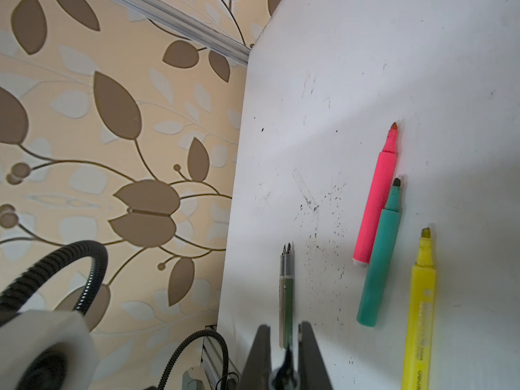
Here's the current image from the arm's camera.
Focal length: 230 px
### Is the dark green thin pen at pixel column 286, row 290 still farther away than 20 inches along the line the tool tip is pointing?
No

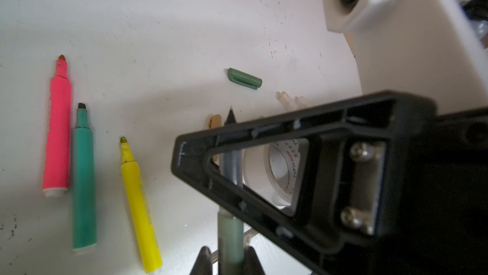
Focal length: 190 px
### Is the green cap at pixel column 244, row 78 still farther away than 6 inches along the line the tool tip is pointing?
Yes

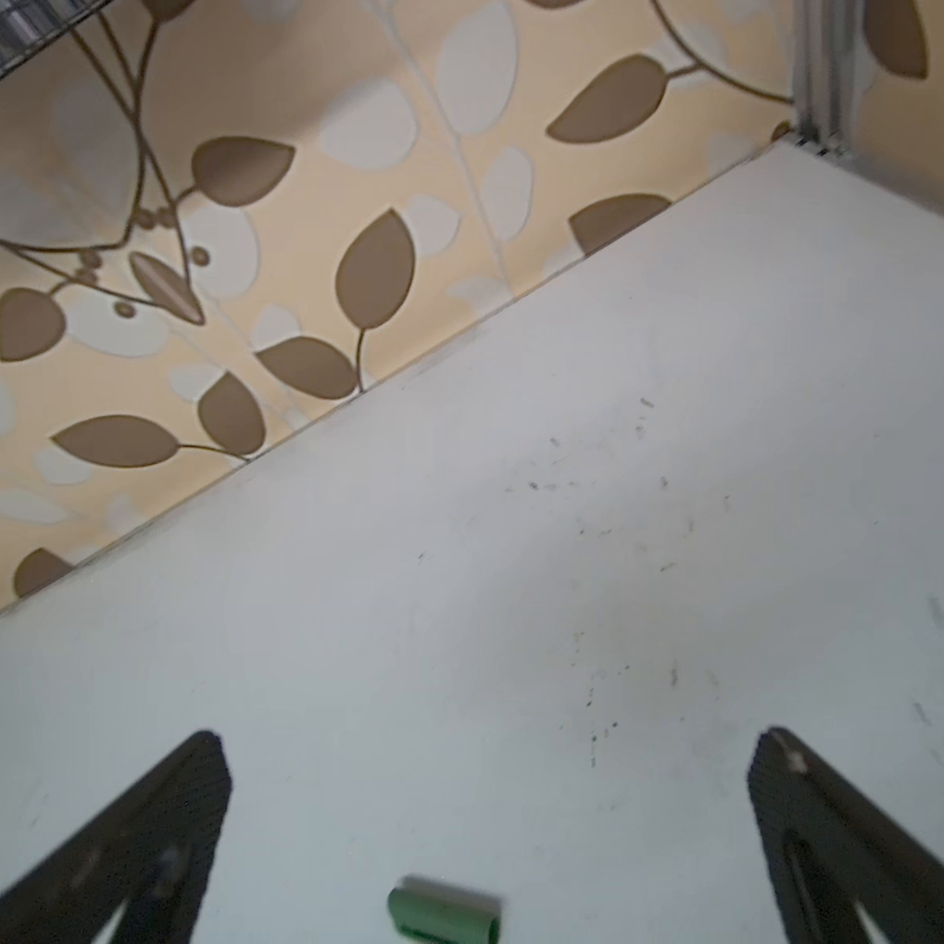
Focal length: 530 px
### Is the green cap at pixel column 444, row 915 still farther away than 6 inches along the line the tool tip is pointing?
No

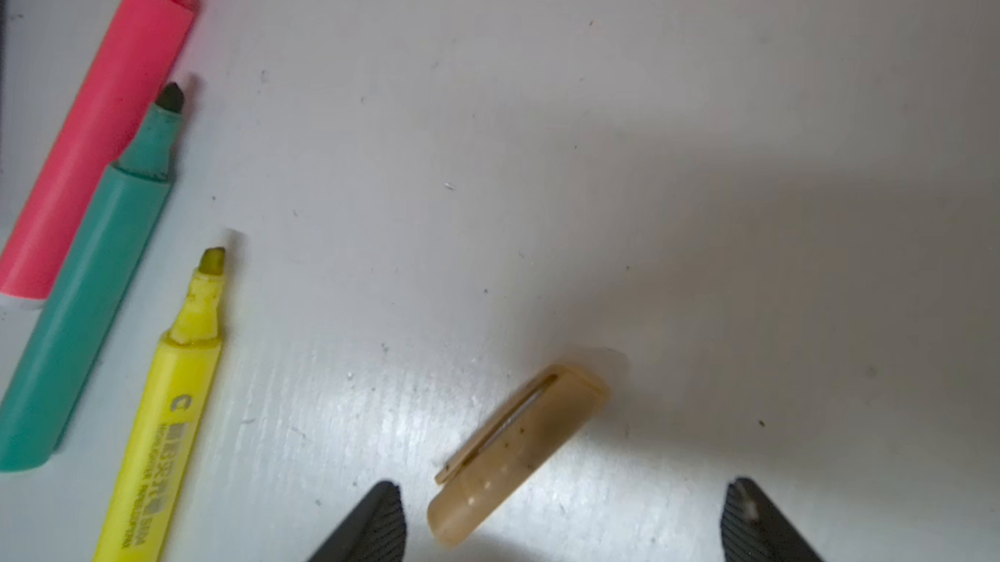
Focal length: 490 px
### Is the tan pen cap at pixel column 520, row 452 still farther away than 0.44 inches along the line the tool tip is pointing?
Yes

